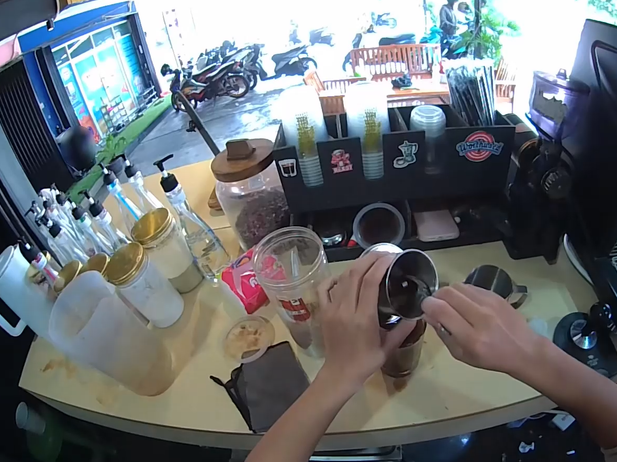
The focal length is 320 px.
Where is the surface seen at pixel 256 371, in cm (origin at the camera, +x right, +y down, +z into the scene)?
(-9.0, 22.5, 48.4)

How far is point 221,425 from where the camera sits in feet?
1.405

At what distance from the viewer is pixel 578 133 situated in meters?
0.367

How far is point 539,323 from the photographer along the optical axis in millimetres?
416

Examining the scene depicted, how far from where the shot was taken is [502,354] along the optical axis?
0.216 metres

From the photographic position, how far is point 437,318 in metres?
0.239

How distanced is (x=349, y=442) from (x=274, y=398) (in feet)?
1.605

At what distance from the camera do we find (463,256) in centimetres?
55.7

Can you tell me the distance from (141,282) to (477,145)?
2.022 ft

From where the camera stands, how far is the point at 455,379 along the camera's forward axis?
0.413 meters

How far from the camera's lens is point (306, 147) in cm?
52.4

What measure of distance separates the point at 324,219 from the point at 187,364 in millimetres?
396

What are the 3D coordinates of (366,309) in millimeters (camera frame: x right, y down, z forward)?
(54, 74, 294)

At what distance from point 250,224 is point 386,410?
0.439m

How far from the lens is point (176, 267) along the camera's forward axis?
0.605 meters

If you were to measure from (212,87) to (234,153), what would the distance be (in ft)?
20.597

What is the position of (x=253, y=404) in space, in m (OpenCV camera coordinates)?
(-0.093, 0.264, 0.439)
